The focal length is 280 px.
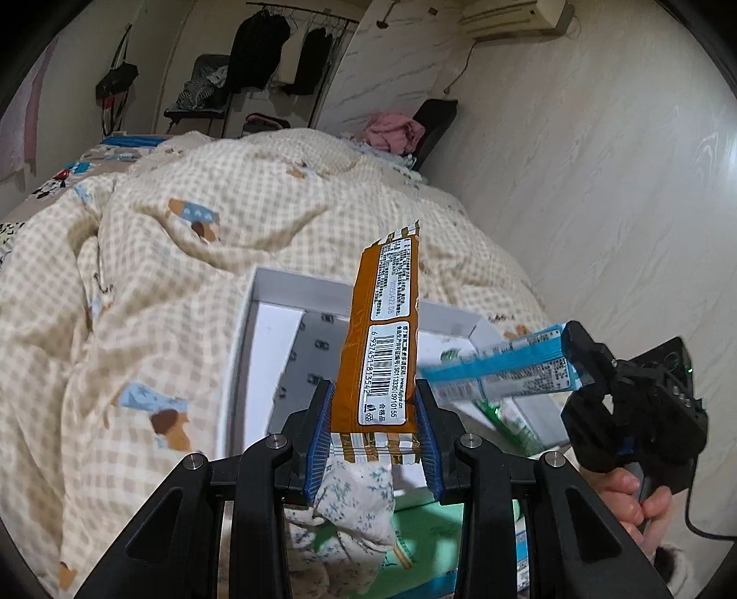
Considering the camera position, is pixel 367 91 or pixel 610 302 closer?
pixel 610 302

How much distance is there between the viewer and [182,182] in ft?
0.87

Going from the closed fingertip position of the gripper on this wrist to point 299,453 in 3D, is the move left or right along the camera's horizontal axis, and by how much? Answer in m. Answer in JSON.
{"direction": "left", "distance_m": 0.020}

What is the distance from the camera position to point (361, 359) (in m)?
0.12

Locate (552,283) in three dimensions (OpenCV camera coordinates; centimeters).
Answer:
(52.1, -9.3, 69.7)

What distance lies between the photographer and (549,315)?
27.42 inches

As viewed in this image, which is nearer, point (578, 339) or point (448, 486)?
point (448, 486)

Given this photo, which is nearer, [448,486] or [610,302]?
[448,486]

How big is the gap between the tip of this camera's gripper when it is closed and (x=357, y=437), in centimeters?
3.3

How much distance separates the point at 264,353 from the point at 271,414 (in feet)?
0.20

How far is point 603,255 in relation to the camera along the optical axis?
538 millimetres

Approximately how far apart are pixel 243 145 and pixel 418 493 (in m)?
0.47

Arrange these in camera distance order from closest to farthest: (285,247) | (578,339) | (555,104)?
(578,339) < (285,247) < (555,104)

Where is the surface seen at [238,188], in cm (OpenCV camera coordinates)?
(-16.9, -16.0, 30.4)

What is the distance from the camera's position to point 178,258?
0.747 feet

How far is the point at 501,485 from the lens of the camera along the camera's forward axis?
56 millimetres

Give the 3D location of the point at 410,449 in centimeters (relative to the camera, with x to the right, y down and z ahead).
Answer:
(1.4, 5.0, 9.7)

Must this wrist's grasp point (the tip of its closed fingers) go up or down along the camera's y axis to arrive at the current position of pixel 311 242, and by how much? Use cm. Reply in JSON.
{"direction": "up", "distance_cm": 12.5}

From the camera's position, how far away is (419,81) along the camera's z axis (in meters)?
1.46

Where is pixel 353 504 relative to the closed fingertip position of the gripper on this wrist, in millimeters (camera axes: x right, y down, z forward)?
(-6, 25, -55)

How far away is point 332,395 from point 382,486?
0.135 feet

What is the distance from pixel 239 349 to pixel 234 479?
0.12 m

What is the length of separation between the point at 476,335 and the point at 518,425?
0.14 metres

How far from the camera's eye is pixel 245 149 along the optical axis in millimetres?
342

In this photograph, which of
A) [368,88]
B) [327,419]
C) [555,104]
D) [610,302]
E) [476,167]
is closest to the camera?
[327,419]

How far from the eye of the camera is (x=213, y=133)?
1.65 meters

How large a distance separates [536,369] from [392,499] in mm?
114
